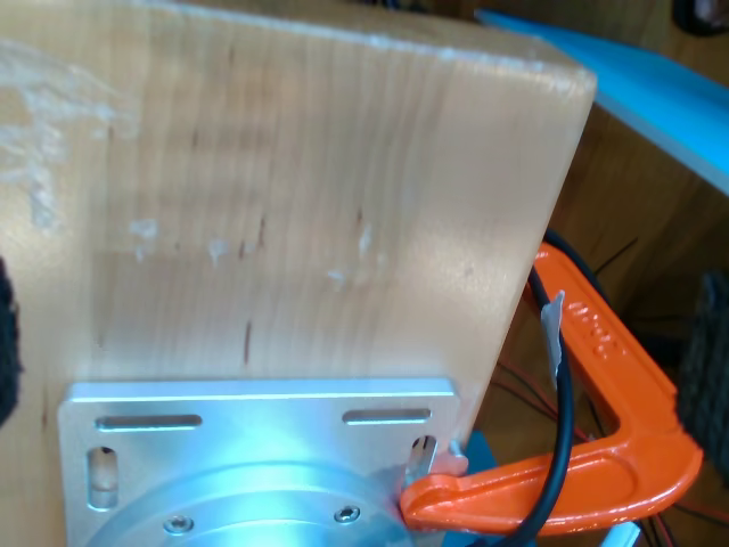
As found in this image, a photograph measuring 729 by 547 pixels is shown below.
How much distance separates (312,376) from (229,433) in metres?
0.031

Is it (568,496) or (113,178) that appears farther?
(568,496)

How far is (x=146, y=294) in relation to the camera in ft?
0.629

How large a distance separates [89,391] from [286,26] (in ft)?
0.380

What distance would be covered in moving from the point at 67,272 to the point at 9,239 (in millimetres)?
16

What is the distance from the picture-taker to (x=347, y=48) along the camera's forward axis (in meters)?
0.170

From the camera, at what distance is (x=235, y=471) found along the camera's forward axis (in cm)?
22.3

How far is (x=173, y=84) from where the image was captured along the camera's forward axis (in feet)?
0.546

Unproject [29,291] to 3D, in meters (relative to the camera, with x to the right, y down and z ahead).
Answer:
(-0.090, 0.005, 0.184)

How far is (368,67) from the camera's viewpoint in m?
0.174

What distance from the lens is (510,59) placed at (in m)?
0.182

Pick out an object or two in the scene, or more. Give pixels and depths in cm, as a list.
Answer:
- slotted silver mounting plate (256, 438): 22.0 cm
- orange clamp (581, 457): 24.8 cm

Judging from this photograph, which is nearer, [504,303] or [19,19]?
[19,19]

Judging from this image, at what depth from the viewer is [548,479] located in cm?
23.7

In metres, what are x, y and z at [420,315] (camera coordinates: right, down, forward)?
(0.015, 0.014, 0.216)

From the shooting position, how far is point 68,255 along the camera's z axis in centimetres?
18.1

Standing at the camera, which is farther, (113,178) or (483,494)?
(483,494)

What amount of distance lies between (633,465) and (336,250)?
131 mm
